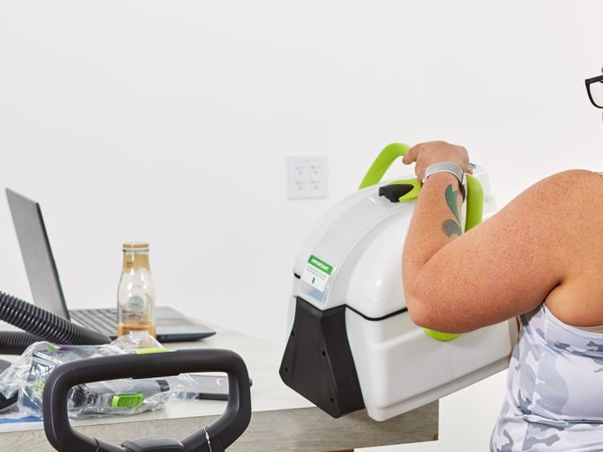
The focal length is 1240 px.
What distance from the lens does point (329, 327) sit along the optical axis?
1.43 m

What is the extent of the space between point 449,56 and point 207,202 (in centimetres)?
80

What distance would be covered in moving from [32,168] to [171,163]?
1.14 ft

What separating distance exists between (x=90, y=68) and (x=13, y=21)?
0.21 metres

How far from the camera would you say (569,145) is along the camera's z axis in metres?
3.63

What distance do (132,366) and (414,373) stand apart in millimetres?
407

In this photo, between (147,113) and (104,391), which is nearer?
(104,391)

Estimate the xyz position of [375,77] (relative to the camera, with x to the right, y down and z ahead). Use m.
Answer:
(0.20, -0.40, 3.39)

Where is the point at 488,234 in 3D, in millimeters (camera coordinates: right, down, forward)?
(191, 8, 1259)

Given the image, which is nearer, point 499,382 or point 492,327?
point 492,327

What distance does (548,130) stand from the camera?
3.60 m

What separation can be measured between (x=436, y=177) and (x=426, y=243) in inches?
4.0

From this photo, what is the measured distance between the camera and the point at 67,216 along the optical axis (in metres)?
3.12

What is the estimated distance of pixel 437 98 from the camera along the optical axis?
3.46m

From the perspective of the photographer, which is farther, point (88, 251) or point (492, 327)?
point (88, 251)

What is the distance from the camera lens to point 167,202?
3.21 metres

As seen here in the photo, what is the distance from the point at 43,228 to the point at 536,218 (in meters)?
1.05

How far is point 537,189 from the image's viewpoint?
4.07ft

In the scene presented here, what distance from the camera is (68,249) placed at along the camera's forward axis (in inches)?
123

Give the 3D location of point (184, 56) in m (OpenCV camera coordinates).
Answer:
(-0.29, -0.43, 3.22)

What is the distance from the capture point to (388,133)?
3420 mm
